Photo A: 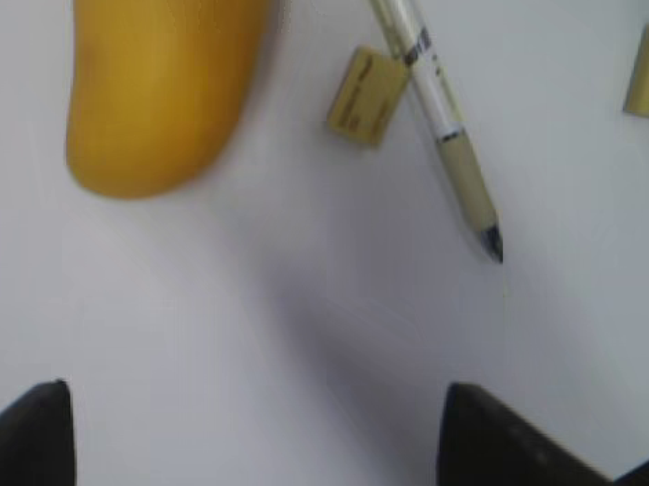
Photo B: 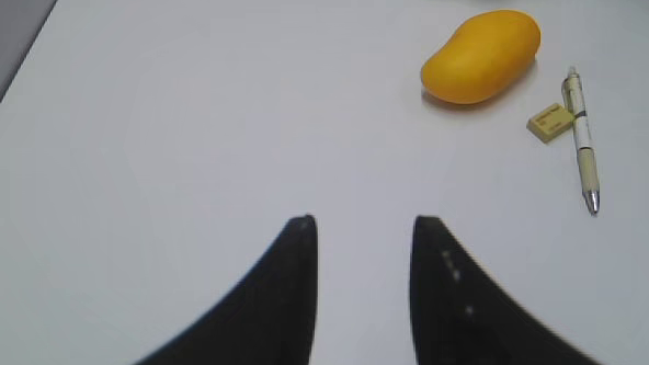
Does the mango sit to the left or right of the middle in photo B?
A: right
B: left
A
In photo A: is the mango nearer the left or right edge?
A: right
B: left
B
